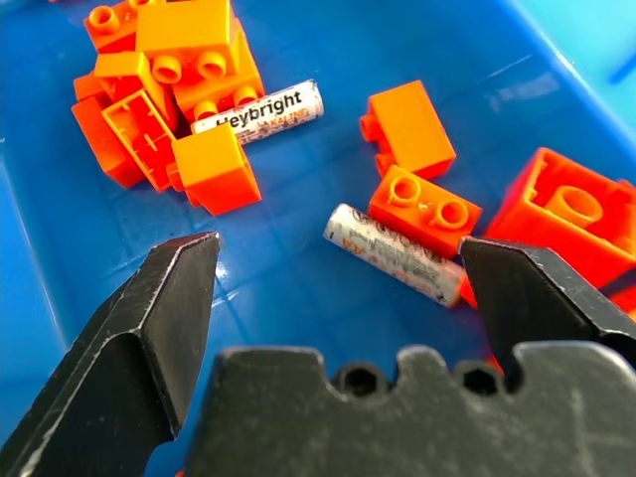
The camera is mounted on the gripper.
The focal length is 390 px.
the orange brick at x=426, y=212 z distance from camera ... 11.8 cm
the spot at pixel x=518, y=170 observed depth ... 13.7 cm
the spot at pixel x=60, y=109 depth (from camera) ... 15.5 cm
the spot at pixel x=221, y=342 depth from viewpoint ... 12.7 cm
distance from the orange brick at x=426, y=212 to the spot at pixel x=518, y=170 ... 4.6 cm
sensor-to-spot at pixel x=149, y=116 distance ... 12.5 cm
point-to-point distance the spot at pixel x=221, y=342–the spot at pixel x=268, y=263 ... 3.0 cm
